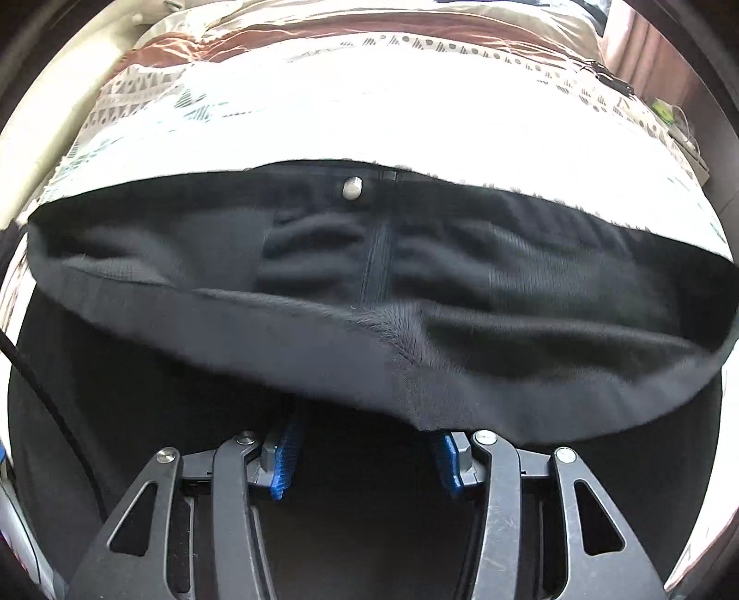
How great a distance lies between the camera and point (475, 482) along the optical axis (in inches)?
2.53

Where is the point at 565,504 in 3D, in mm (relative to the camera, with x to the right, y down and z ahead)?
(48, 46, 46)

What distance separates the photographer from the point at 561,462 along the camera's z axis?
0.060 meters

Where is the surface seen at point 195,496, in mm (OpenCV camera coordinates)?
(-46, 50, 58)

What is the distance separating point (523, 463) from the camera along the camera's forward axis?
0.066 metres

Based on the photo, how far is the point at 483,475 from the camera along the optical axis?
66mm

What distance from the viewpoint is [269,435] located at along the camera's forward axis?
8.0 cm

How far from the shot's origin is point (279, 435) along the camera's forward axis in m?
0.080

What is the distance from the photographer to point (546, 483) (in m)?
0.059

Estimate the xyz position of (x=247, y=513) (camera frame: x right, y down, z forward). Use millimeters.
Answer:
(-26, 45, 50)

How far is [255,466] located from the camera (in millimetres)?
70

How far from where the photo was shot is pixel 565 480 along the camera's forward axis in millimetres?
53
